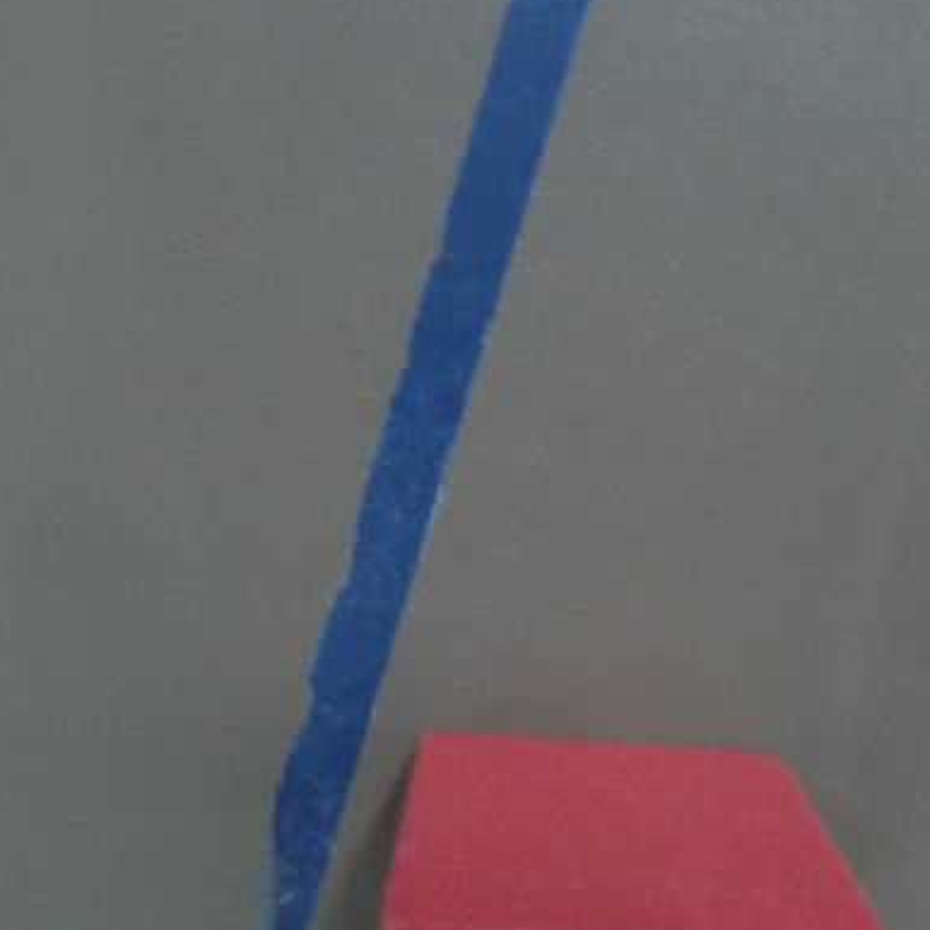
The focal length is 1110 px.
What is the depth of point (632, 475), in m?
0.15
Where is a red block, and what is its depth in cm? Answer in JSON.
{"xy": [577, 880], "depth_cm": 11.4}
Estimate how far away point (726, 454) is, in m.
0.16
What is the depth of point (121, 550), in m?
0.15
